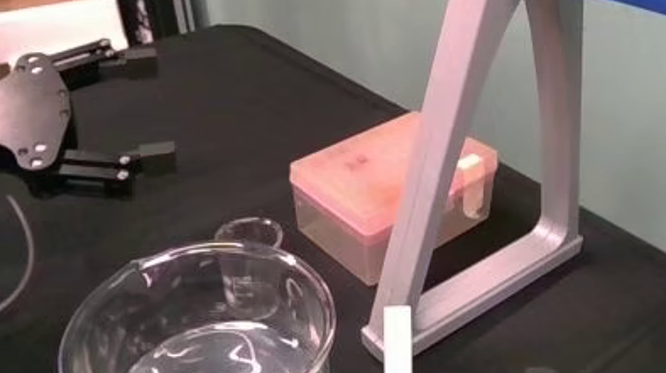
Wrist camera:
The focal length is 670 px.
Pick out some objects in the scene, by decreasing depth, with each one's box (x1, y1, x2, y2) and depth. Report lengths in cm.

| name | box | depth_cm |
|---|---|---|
| pink lidded plastic box | [291, 113, 499, 285] | 40.8 |
| clear glass beaker | [213, 216, 284, 248] | 40.8 |

